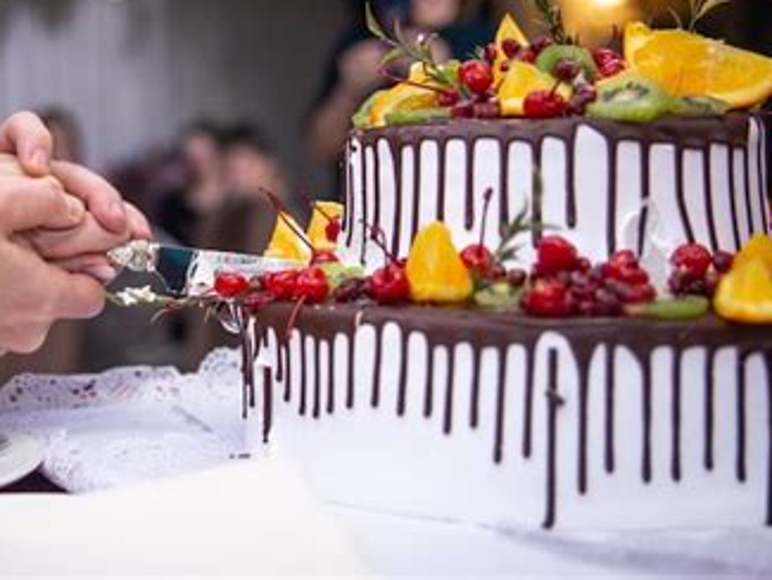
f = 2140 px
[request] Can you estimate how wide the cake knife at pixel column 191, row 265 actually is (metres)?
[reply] 0.025 m
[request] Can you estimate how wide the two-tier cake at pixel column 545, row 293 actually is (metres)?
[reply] 0.258 m
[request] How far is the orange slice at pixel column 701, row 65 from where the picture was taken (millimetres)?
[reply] The orange slice at pixel column 701, row 65 sits about 1023 mm away.
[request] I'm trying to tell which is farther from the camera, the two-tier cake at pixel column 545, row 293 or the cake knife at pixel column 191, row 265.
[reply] The cake knife is deeper.
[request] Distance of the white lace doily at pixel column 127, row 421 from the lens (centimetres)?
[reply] I'd say 116.4 cm.
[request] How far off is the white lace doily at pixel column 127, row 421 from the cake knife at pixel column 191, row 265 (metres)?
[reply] 0.110 m or so.
